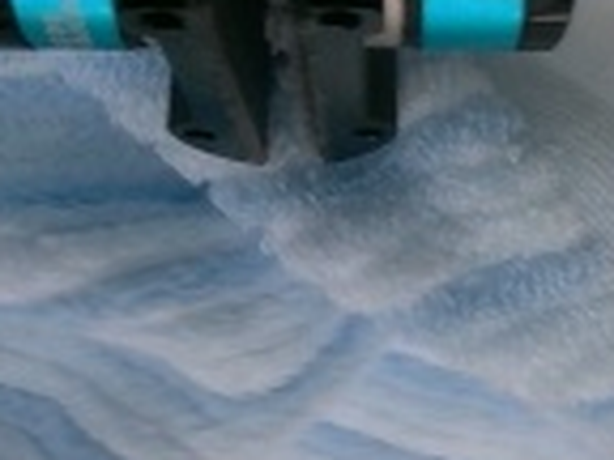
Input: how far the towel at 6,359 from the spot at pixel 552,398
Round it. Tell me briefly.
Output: approx 8 cm
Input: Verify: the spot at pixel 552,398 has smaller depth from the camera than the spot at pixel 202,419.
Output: Yes.
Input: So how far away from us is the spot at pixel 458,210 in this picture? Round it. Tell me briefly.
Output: The depth is 10 cm.
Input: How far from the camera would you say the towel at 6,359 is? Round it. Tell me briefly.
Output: I'd say 15 cm.
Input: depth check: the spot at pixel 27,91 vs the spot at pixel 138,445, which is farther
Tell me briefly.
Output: The spot at pixel 138,445 lies farther out.
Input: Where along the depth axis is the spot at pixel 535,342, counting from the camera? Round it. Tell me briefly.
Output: 10 cm.
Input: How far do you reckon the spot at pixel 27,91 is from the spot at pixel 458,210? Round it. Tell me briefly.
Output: roughly 5 cm
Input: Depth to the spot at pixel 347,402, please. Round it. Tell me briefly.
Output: The depth is 16 cm.
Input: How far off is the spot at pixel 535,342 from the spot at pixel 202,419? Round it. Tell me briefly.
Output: The distance is about 5 cm.
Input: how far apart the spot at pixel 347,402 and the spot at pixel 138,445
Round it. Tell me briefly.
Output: Around 4 cm, point to point.
